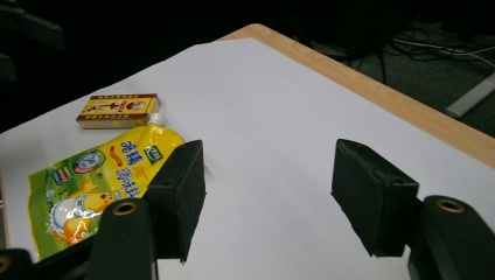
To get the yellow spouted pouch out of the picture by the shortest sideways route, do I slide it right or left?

left

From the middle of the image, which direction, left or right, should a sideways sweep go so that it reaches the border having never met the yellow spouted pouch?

right

